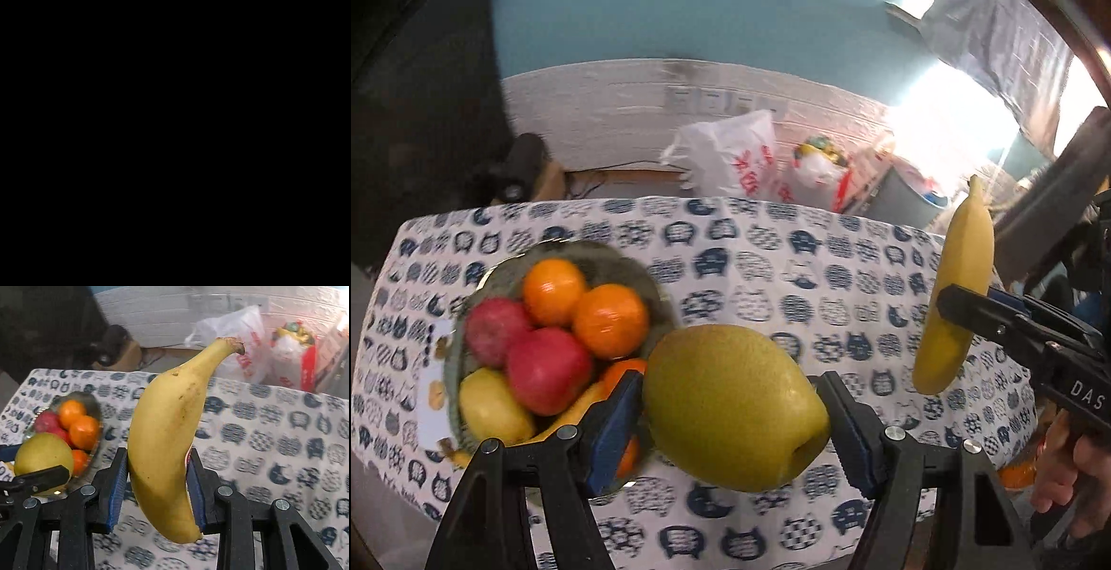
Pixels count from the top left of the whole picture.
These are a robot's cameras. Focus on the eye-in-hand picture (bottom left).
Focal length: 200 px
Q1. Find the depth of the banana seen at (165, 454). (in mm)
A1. Looks like 100 mm.

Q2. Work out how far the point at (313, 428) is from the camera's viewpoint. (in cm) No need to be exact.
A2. That's 26 cm.

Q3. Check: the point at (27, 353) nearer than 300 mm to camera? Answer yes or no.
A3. No

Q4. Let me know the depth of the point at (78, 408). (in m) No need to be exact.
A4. I'd say 0.36 m.

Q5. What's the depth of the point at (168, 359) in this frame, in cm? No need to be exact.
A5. It's about 100 cm away.

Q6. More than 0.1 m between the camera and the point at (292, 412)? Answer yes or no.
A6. Yes

